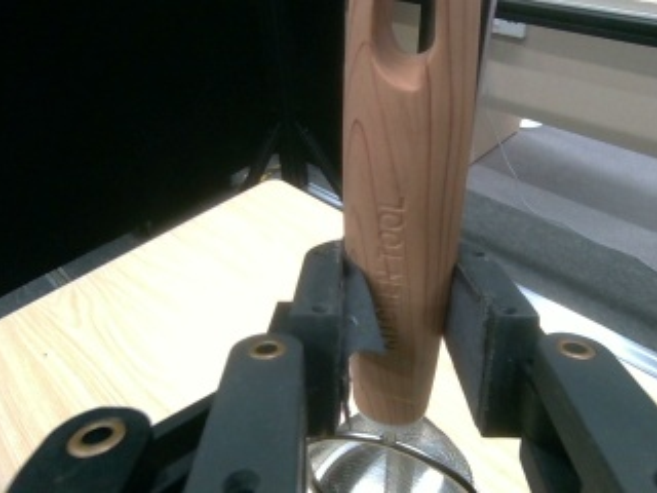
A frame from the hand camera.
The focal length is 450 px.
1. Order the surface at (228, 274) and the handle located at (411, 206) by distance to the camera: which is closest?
The handle located at (411, 206).
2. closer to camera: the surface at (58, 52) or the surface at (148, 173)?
The surface at (58, 52).
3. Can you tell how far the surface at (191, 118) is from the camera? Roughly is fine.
Around 123 cm.
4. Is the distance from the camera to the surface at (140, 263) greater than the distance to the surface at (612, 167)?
No.
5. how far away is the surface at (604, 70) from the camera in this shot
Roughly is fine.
Around 141 cm.
